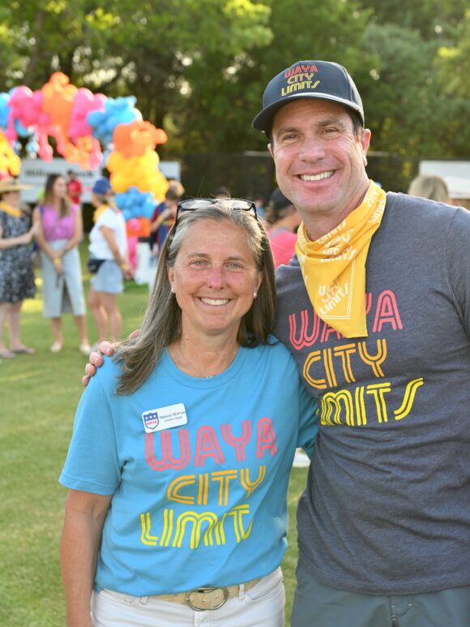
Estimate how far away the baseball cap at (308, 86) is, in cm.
195.0
